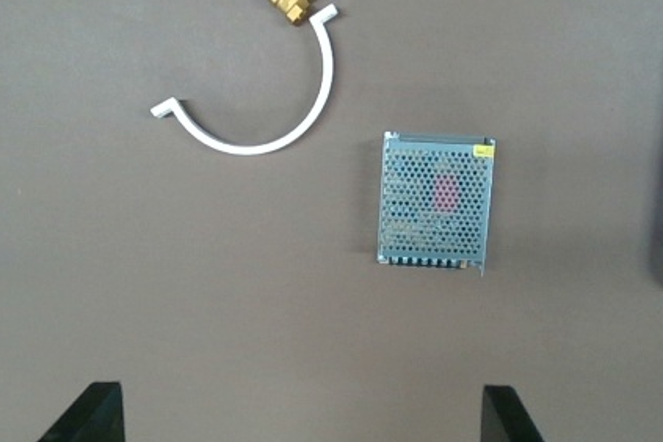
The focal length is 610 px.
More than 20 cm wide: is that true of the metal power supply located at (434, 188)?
No

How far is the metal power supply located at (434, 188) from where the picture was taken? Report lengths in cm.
56.2 cm

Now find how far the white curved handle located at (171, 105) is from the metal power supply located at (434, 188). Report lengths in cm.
25.8 cm

